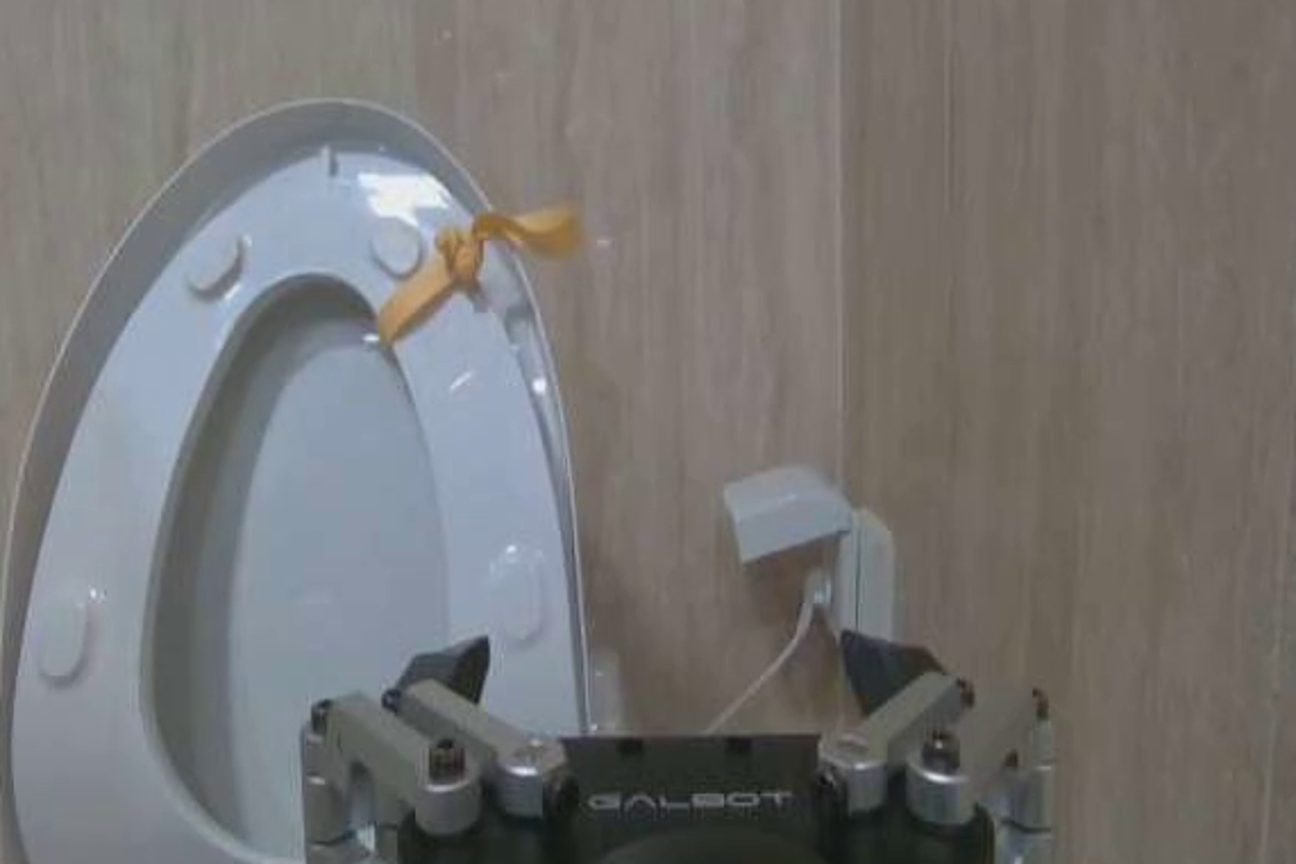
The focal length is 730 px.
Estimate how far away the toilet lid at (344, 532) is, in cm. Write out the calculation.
Actual size: about 39.0 cm
Edge pixels: (12, 532), (573, 532)
Apparent size = 573 - 12 = 561 px
Depth = focal length * actual size / apparent size = 730 * 39.0 / 561 = 50.7 cm
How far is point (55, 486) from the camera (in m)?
0.51
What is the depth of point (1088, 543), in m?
0.40
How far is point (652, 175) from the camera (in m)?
0.79
